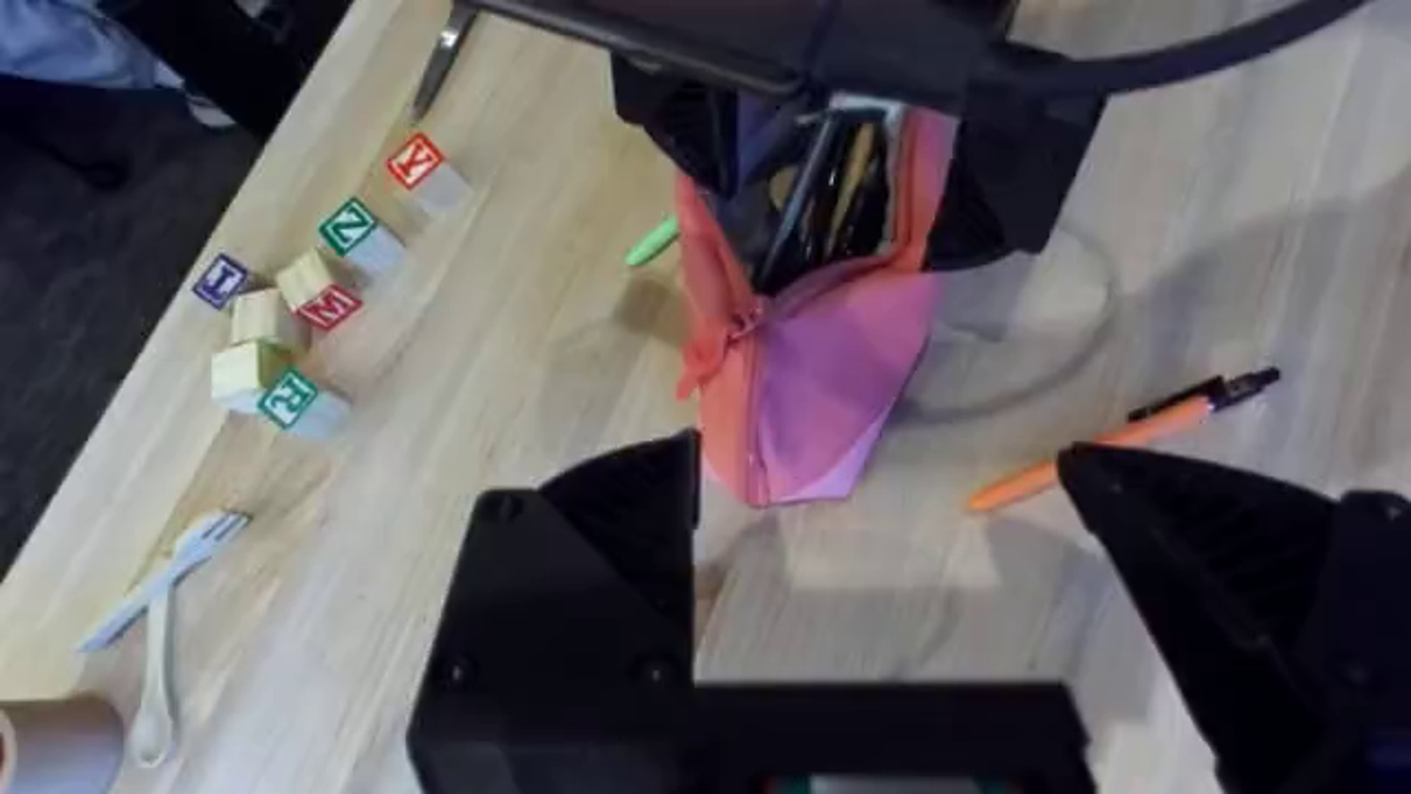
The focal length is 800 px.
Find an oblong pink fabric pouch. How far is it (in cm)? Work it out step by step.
Pixel: (801, 360)
Edges: (690, 310), (934, 307)
Span in pixels = √((934 − 690)² + (310 − 307)²) = 244 px
True span ≈ 10.8 cm
Distance from the camera = focal length × true span / span in pixels = 800 × 10.8 / 244 = 35.4 cm
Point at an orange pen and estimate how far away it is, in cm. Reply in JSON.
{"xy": [1178, 415], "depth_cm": 35.8}
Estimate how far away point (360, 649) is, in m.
0.418
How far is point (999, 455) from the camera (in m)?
0.378
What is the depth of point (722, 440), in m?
0.355
